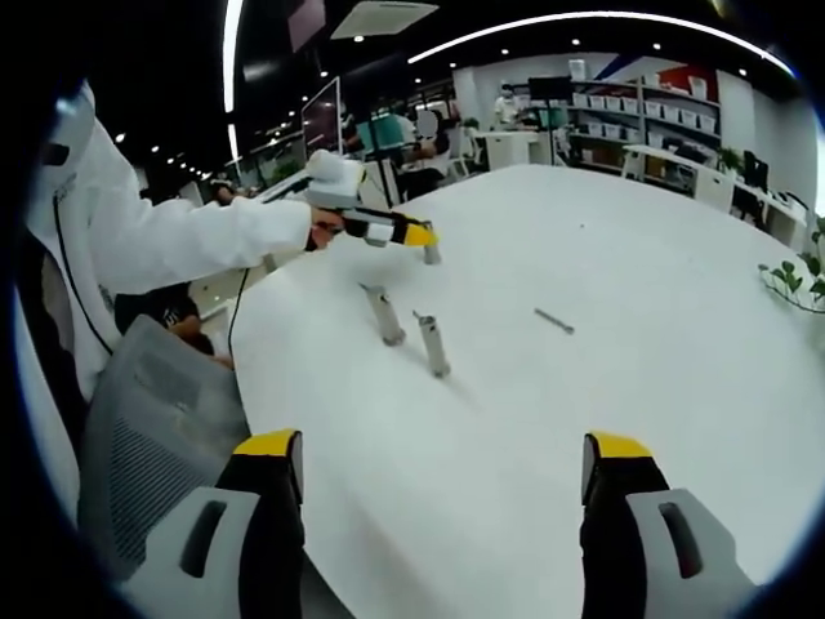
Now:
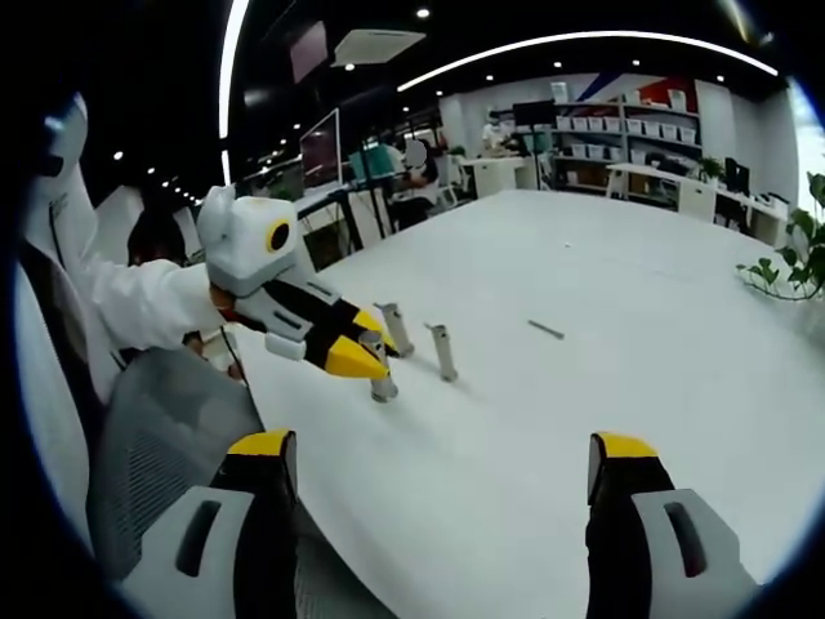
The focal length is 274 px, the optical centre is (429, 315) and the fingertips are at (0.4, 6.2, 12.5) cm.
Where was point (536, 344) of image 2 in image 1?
[540, 338]
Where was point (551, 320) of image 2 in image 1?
[558, 311]
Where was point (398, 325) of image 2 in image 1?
[387, 310]
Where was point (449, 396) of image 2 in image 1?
[440, 392]
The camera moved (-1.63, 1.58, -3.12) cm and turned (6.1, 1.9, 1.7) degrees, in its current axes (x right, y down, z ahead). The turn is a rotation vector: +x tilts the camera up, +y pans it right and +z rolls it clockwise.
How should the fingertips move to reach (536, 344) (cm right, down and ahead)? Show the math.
Match in image 1: (540, 338)
Lens distortion: small
With the camera's turn undone = (540, 338) rotated by (-6.1, -1.9, -1.7) degrees = (532, 364)
Shift in y = 364 - 344 = 20 px
Pixels from centre = 364 - 315 = 49 px
Depth = (focal length · move down - pixels from centre · move ahead) / shift = (274 · 1.58 - 49 · (-3.12)) / 20 = (432.92 - (-152.88)) / 20 = 585.8 / 20 = 29.3 cm
Right of the camera ≈ 12.1 cm
Down from the camera ≈ 3.3 cm
From the fingertips = (right, down, depth) - fingertips = (12.1, 3.3, 29.3) - (0.4, 6.2, 12.5) = (11.7, -2.9, 16.8) cm
If I closed now, would that point be between the fingertips? no
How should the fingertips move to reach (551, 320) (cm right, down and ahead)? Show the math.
Match in image 1: (558, 311)
Lens distortion: small
With the camera's turn undone = (558, 311) rotated by (-6.1, -1.9, -1.7) degrees = (548, 336)
Shift in y = 336 - 320 = 16 px
Pixels from centre = 336 - 315 = 21 px
Depth = (focal length · move down - pixels from centre · move ahead) / shift = (274 · 1.58 - 21 · (-3.12)) / 16 = (432.92 - (-65.52)) / 16 = 498.44 / 16 = 31.2 cm
Right of the camera ≈ 14.8 cm
Down from the camera ≈ 0.6 cm
From the fingertips = (right, down, depth) - fingertips = (14.8, 0.6, 31.2) - (0.4, 6.2, 12.5) = (14.4, -5.6, 18.7) cm
If I closed now, would that point be between the fingertips? no
